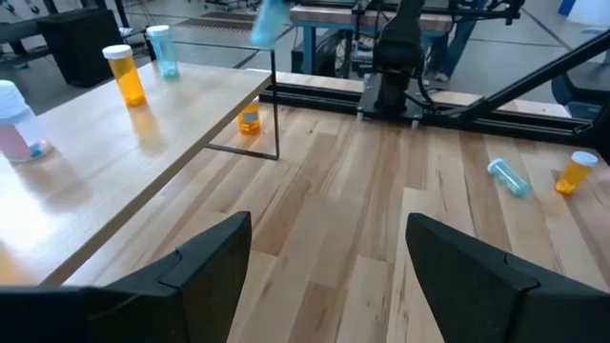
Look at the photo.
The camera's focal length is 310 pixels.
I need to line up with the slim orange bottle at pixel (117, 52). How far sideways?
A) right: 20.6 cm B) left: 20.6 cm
B
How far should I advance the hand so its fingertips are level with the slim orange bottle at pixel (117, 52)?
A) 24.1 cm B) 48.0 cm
A
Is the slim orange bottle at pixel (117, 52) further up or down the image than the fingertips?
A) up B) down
A
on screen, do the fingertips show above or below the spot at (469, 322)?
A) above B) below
A
